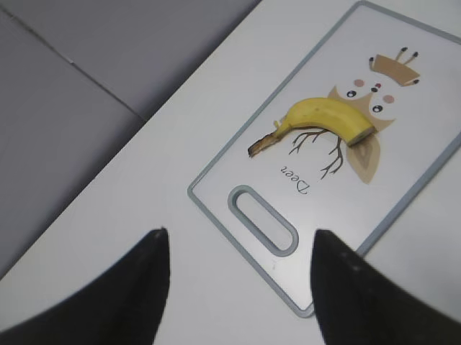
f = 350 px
State whether the cutting board @ (403, 93) appears left or right of the gripper. right
Looking down the gripper's axis, how far ahead of the tips is the cutting board @ (403, 93)? Round it. approximately 33 cm
